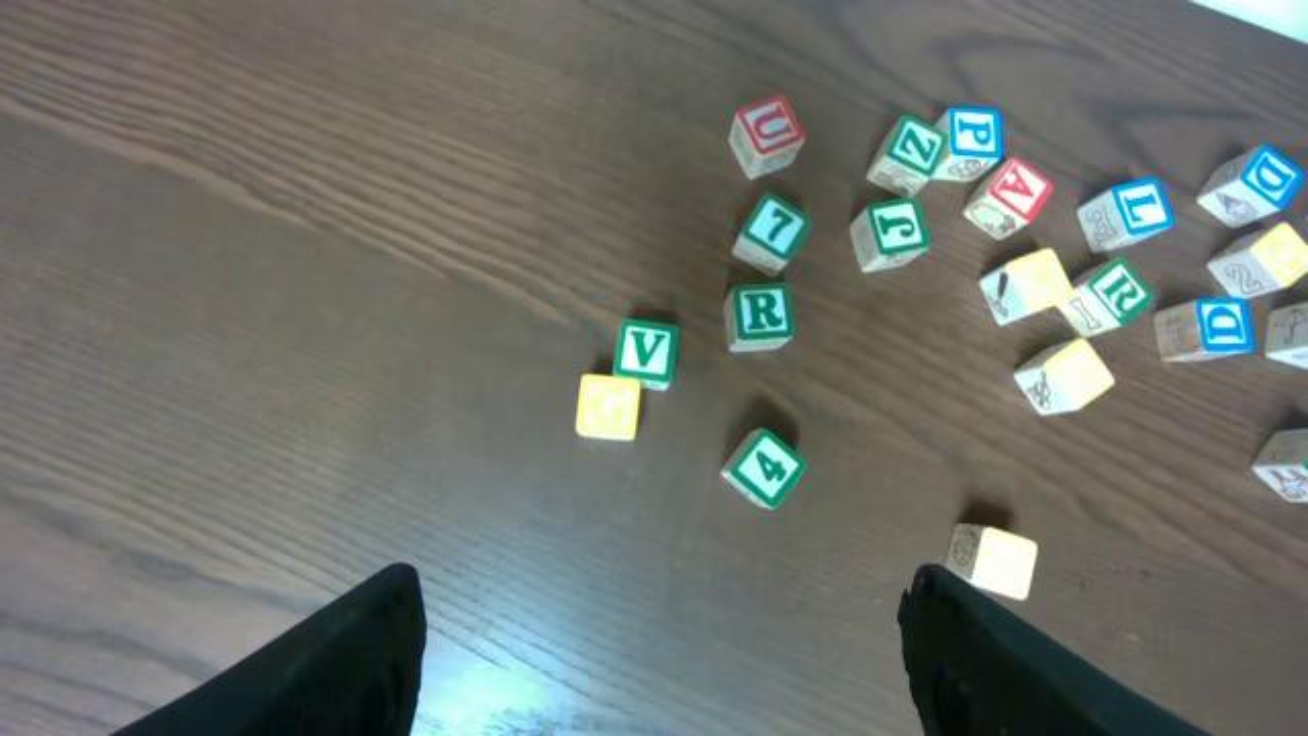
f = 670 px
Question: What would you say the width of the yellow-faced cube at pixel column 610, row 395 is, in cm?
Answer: roughly 3.0 cm

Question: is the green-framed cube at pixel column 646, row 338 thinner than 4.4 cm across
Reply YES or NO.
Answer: YES

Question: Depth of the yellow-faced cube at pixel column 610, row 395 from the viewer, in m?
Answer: Its depth is about 0.338 m.

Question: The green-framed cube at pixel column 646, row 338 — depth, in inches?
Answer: 13.5 in from the camera.

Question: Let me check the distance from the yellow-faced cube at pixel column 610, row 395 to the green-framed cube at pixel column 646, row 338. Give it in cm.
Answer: Around 3.5 cm.

